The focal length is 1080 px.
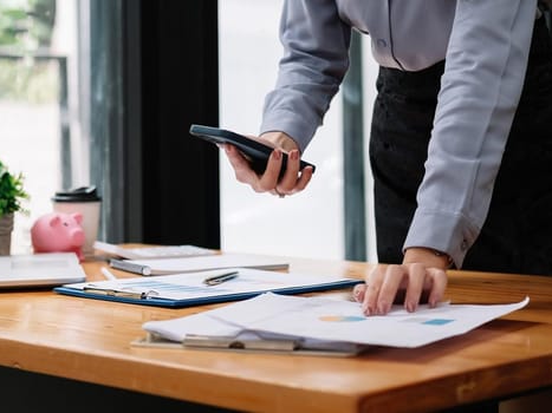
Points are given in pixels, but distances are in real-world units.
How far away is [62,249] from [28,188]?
0.77 metres

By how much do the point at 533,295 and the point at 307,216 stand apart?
6.47ft

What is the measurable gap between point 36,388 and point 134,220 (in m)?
1.71

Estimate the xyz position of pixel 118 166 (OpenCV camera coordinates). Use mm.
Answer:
(-396, -100, 2713)

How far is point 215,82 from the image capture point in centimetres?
272

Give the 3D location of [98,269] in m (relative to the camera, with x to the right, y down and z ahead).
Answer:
(-0.28, 0.10, 1.69)

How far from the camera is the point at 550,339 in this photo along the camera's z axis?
968 mm

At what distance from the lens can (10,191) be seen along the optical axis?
1.89 metres

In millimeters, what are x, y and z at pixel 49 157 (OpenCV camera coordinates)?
(-559, -121, 2644)

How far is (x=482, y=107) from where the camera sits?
1306mm

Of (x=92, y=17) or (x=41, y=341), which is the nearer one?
(x=41, y=341)

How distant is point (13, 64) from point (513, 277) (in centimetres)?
147

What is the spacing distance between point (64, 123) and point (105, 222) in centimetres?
27

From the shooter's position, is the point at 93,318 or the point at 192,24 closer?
the point at 93,318

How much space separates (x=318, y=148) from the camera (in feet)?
11.0

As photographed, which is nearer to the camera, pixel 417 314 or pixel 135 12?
pixel 417 314

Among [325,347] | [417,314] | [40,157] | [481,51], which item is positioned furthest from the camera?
[40,157]

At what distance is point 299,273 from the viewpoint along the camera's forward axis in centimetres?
158

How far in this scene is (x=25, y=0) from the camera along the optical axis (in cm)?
254

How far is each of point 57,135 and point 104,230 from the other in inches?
10.6

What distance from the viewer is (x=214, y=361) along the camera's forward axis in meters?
0.86

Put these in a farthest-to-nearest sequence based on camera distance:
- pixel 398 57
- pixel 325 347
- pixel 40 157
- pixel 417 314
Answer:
pixel 40 157 → pixel 398 57 → pixel 417 314 → pixel 325 347

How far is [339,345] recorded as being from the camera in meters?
0.89
